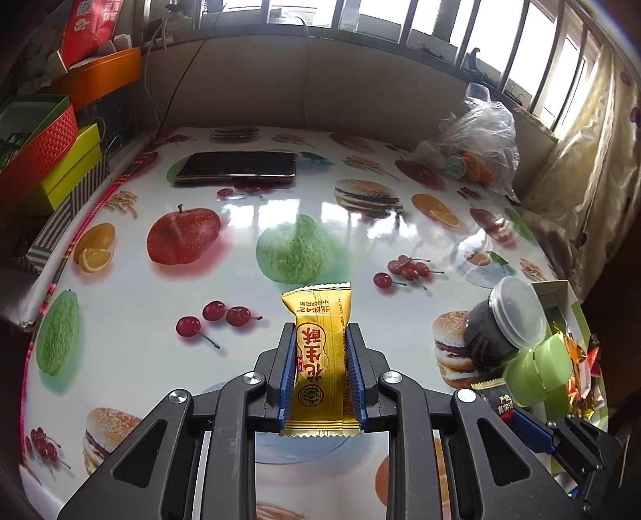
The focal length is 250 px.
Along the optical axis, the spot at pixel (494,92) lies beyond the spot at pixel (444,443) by 0.300 meters.
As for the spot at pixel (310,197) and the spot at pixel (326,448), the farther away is the spot at pixel (310,197).
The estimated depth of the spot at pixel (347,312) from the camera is 0.122 meters.
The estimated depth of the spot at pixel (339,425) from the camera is 0.096 meters.
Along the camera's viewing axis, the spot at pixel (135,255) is 0.198 meters out.
